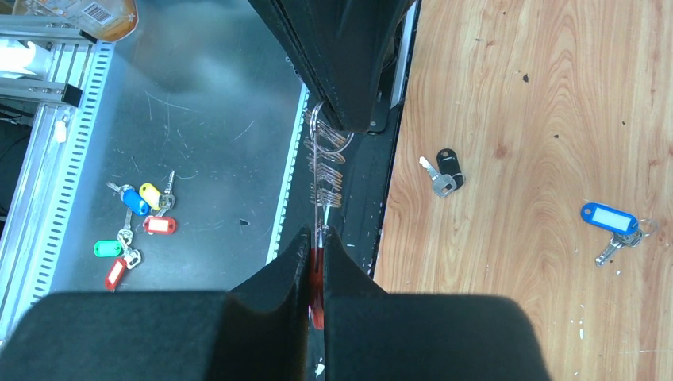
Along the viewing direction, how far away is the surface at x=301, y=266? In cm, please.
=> ~9.7 cm
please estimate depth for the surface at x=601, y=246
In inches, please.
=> ~13.4 in
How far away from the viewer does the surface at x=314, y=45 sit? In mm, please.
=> ~105 mm
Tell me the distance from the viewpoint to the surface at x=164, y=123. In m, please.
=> ~0.494 m
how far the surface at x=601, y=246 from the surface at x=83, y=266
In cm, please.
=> ~65.2 cm
